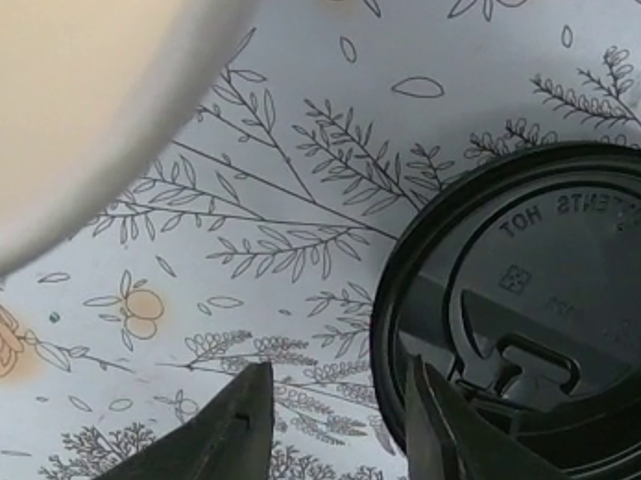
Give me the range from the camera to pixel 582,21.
approx. 157 millimeters

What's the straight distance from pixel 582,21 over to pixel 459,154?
approx. 39 millimeters

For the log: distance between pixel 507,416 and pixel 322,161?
approx. 84 millimeters

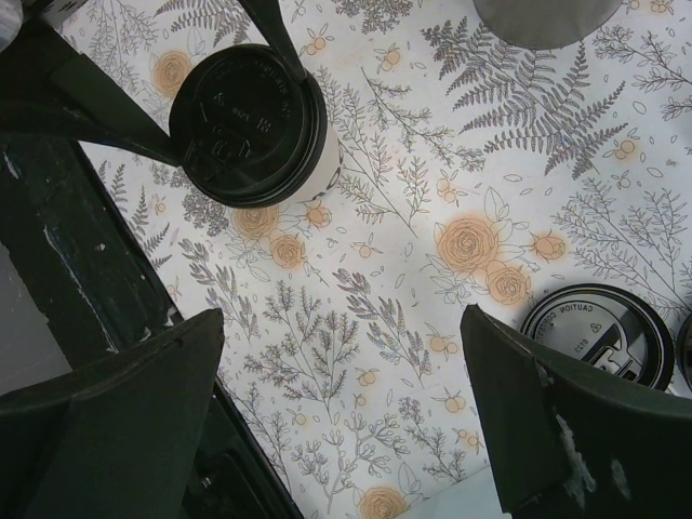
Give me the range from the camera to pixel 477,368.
approx. 134 millimeters

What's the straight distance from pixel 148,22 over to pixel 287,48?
approx. 257 millimeters

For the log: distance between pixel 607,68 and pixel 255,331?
approx. 325 millimeters

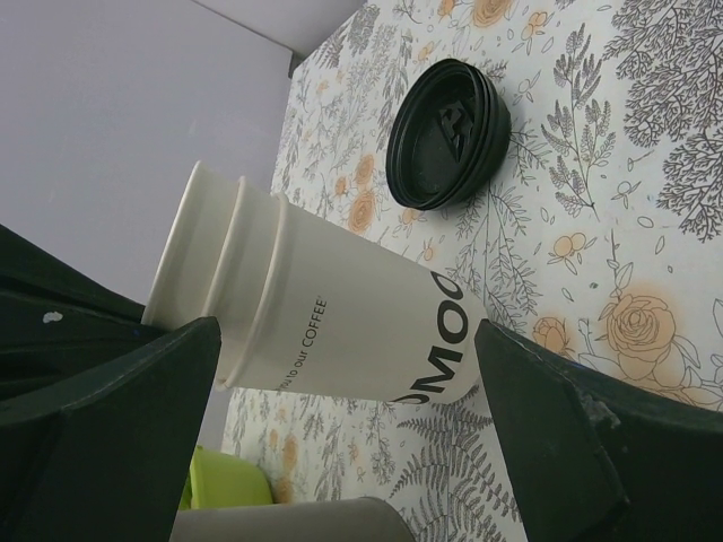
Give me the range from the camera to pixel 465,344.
approx. 203 millimeters

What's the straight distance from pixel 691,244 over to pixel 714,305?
approx. 25 millimeters

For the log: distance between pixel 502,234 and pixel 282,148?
approx. 403 millimeters

